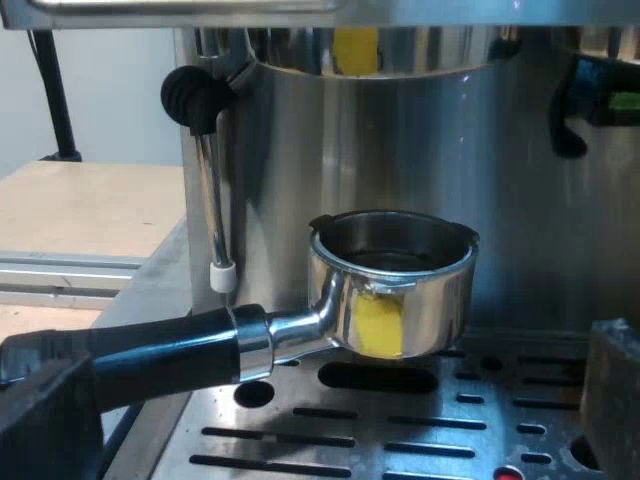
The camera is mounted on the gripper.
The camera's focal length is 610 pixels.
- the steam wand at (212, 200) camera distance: 0.299 meters
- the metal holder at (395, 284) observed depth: 0.201 meters
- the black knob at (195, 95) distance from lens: 0.273 meters
